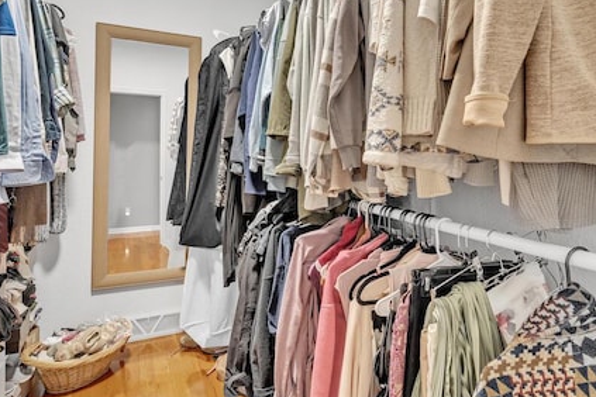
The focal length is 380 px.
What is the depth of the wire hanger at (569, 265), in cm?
62.3
